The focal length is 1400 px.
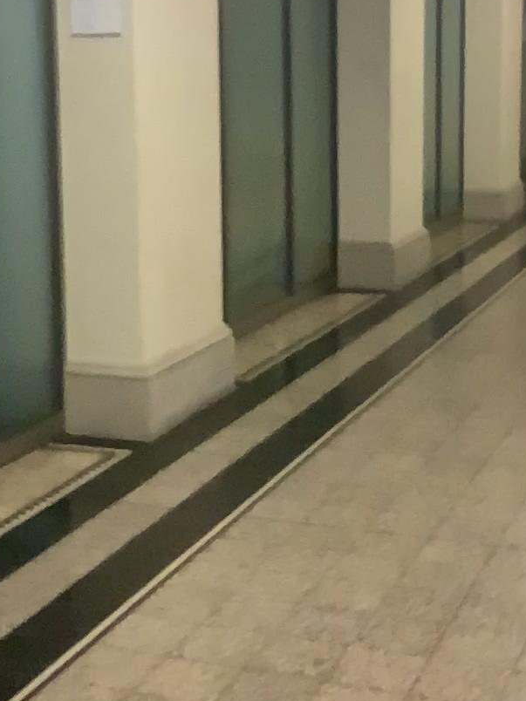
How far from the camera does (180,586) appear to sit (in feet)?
12.8

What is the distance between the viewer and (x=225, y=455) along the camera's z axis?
505 centimetres

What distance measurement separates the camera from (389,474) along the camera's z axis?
4.83 m

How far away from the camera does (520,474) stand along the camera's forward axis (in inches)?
188

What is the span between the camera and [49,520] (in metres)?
4.41

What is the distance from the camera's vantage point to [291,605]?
376cm

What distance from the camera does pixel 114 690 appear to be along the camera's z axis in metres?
3.29
